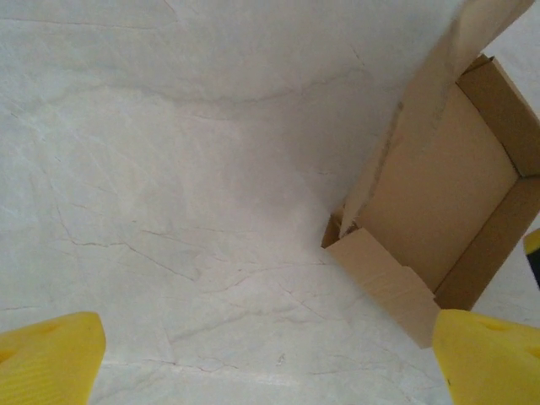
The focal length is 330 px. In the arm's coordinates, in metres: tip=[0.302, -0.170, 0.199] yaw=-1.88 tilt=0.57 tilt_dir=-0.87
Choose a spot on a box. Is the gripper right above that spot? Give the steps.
Box: at (443, 200)
Where the gripper would land: (192, 253)
Error right in the image ≈ 0.248 m
Error up in the image ≈ 0.042 m
Image right, in the arm's axes = (cos(yaw), sin(yaw)) = (cos(-1.88), sin(-1.88)) = (-0.304, -0.953)
Image up, in the arm's axes = (-sin(yaw), cos(yaw)) = (0.953, -0.304)
Move = error right × image right + error up × image up = 0.248 × (-0.304, -0.953) + 0.042 × (0.953, -0.304) = (-0.035, -0.249) m
New position = tip + move = (0.302, -0.170) + (-0.035, -0.249) = (0.267, -0.419) m
Length of the move = √((-0.035)² + (-0.249)²) = 0.251 m
Lined up (within 0.02 m)? 0.251 ≥ 0.02, so no
